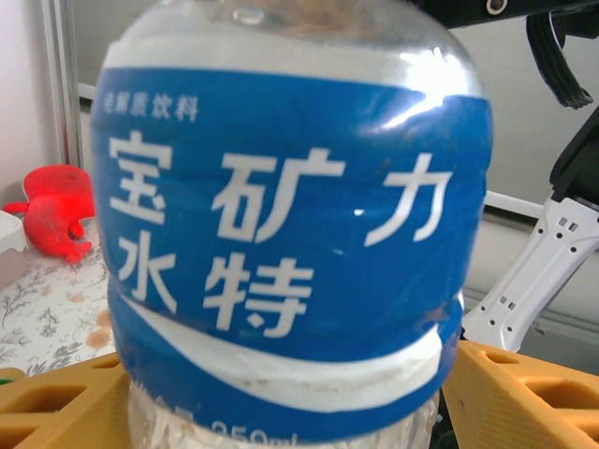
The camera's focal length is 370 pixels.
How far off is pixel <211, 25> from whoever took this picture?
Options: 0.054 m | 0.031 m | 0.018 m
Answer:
0.054 m
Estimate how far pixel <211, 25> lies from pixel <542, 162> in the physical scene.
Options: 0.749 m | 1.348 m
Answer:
0.749 m
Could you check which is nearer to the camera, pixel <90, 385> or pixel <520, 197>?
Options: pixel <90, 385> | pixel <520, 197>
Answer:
pixel <90, 385>
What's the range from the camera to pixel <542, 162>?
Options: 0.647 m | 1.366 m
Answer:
0.647 m
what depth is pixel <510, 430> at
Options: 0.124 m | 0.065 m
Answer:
0.065 m
